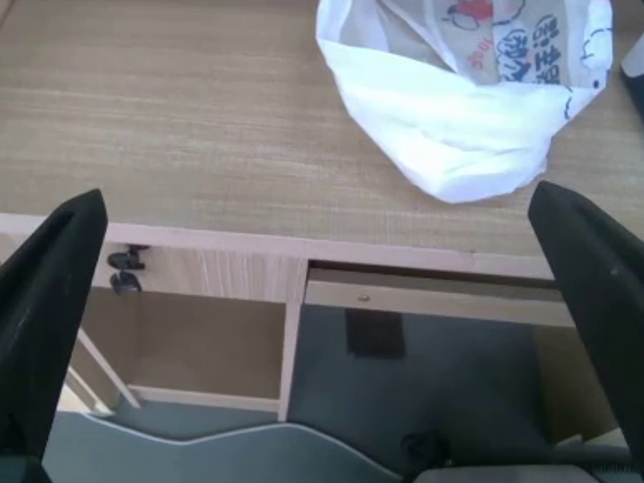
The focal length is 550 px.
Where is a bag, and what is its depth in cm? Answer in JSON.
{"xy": [466, 9], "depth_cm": 55.0}
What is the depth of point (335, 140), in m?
0.46
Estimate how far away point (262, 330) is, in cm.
99.2
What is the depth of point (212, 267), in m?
0.48
